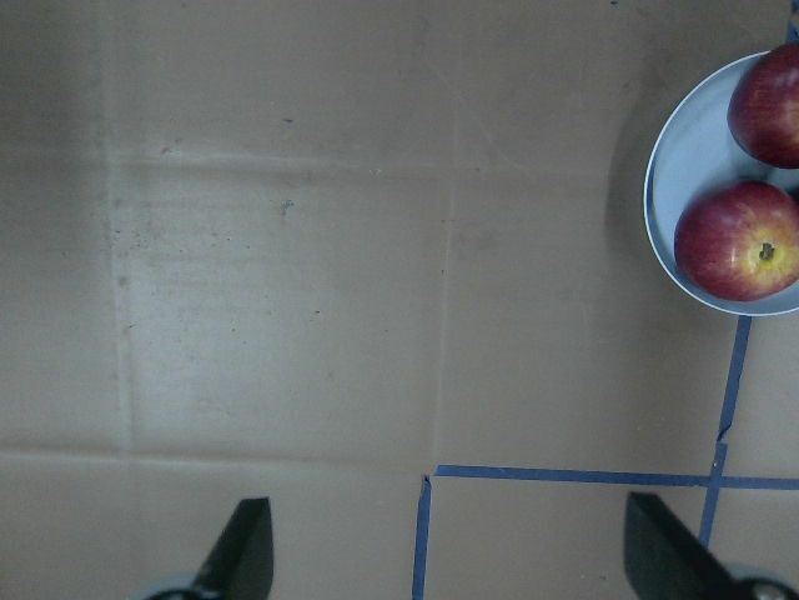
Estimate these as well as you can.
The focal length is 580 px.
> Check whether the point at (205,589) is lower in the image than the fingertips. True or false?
True.
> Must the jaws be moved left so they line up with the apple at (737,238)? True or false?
False.
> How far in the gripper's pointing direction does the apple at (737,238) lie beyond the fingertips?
~0.211 m.
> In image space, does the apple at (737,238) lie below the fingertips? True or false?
False.
